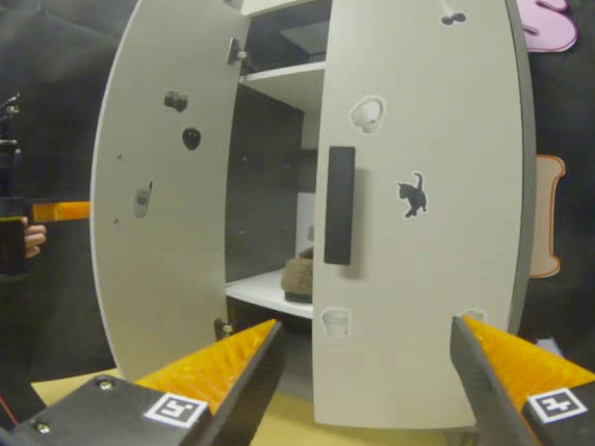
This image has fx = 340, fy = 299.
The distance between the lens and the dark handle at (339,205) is 16 inches.
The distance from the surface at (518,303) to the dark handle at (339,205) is 10 inches.
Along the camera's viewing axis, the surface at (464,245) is 14 inches out.
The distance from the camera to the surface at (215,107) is 21 inches.
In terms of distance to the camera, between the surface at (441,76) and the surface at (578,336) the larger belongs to the surface at (578,336).
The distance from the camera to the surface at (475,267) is 14 inches.
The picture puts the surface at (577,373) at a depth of 3 inches.
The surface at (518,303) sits 13 inches from the camera.
